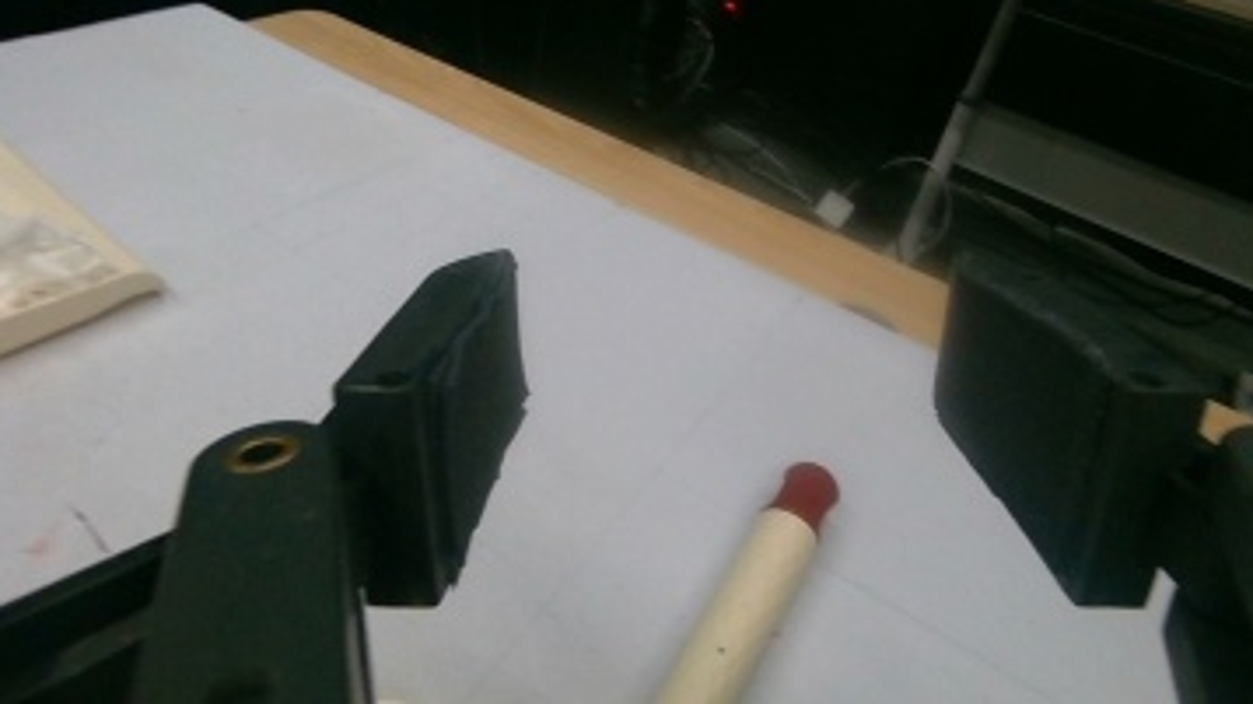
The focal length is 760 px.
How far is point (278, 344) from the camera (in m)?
0.32
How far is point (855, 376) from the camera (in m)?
0.36
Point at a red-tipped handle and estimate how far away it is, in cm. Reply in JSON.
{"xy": [754, 576], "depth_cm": 24.2}
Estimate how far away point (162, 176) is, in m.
0.40
